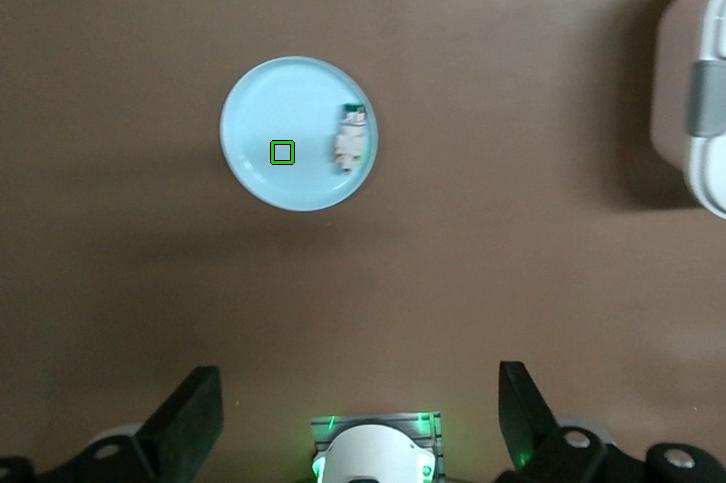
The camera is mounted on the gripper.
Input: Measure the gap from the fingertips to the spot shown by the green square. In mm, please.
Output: Looks like 449 millimeters.
